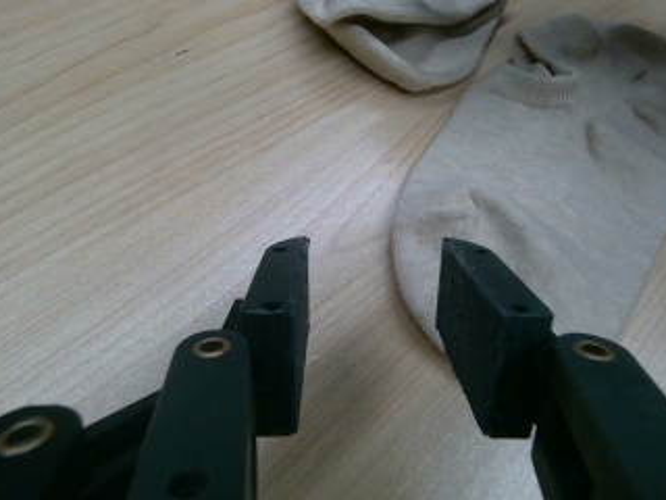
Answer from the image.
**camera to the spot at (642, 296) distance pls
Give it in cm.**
14.8cm

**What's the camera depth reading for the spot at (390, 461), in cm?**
11.8cm

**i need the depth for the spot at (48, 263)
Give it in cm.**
13.6cm

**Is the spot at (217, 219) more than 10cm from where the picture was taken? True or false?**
true

